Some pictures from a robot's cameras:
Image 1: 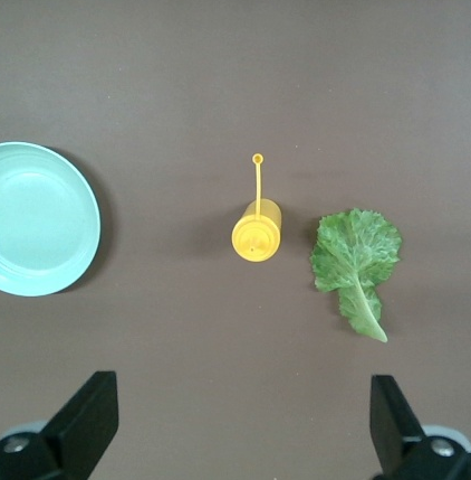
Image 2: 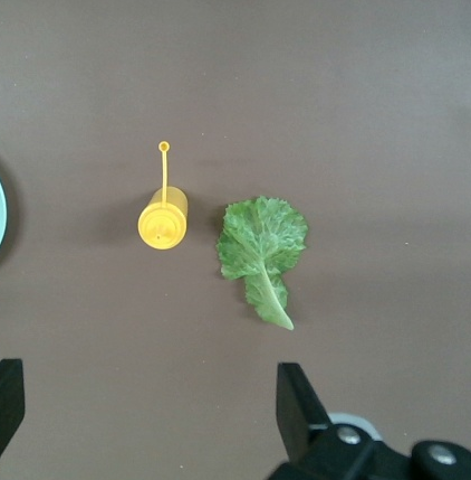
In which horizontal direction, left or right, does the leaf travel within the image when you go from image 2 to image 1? right
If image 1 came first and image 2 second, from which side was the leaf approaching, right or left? right
